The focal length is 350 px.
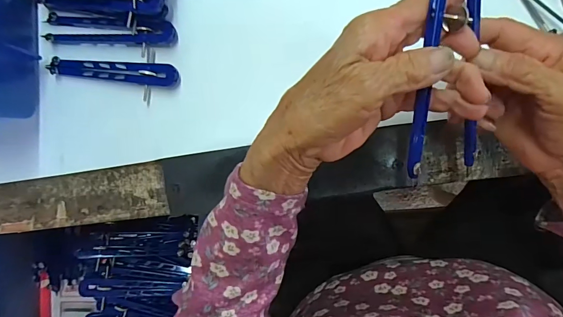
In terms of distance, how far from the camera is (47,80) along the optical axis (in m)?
0.34

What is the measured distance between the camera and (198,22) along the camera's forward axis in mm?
329

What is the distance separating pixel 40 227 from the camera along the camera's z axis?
34.5cm

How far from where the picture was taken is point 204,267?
0.23 meters

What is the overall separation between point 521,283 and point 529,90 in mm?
168

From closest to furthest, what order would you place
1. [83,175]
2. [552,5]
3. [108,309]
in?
[552,5] < [83,175] < [108,309]

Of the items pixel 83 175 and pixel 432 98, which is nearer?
pixel 432 98

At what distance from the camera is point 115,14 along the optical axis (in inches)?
12.38

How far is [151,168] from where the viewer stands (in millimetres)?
326

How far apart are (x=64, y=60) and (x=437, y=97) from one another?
320 millimetres

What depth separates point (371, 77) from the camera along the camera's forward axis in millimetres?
163

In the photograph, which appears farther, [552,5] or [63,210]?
[63,210]

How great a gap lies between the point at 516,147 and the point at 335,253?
0.715 ft

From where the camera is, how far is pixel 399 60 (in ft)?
0.56

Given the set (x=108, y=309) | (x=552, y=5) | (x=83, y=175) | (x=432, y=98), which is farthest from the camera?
(x=108, y=309)

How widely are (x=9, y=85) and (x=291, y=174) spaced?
256mm

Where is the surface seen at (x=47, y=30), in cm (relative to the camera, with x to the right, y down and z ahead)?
(-21.2, -11.6, 33.4)

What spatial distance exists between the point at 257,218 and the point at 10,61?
25.4 centimetres

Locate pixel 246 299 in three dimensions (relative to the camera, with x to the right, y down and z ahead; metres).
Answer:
(-0.023, 0.094, 0.238)

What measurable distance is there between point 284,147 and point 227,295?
0.11 meters

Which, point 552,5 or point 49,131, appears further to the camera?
point 49,131

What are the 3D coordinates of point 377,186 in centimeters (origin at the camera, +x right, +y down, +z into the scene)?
(8.1, 2.3, 28.7)

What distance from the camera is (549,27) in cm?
27.4
